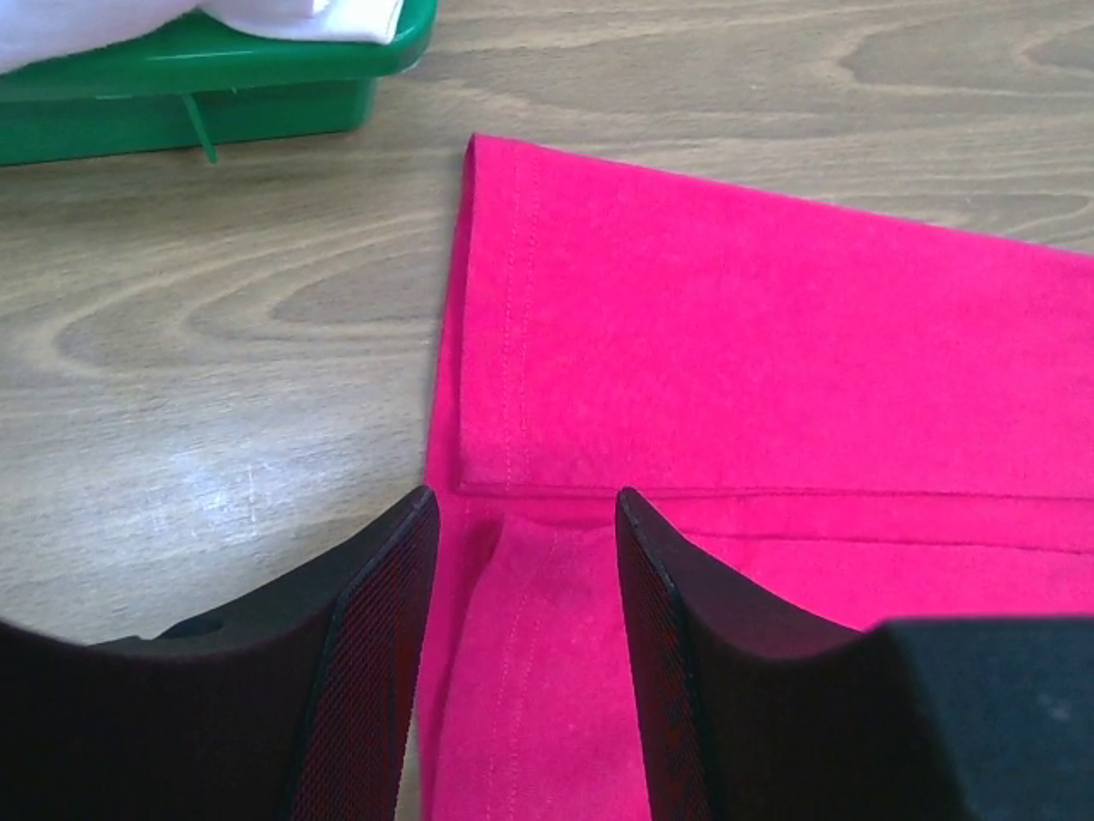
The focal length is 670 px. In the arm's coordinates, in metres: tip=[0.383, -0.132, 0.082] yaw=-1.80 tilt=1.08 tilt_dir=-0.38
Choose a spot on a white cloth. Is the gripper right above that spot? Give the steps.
White cloth: pixel (40, 29)
Spot straight below the gripper: (475, 514)
Gap right in the image ≈ -0.094 m
Gap up in the image ≈ 0.080 m
Image right, in the arm's axes = (cos(yaw), sin(yaw)) = (cos(-1.80), sin(-1.80)) = (-0.227, -0.974)
Image up, in the arm's axes = (-sin(yaw), cos(yaw)) = (0.974, -0.227)
Move = gap right × image right + gap up × image up = -0.094 × (-0.227, -0.974) + 0.080 × (0.974, -0.227) = (0.099, 0.073) m
New position = tip + move = (0.383, -0.132) + (0.099, 0.073) = (0.482, -0.059) m
Length of the move = √(0.099² + 0.073²) = 0.123 m
Lined up (within 0.02 m)? 0.123 ≥ 0.02, so no
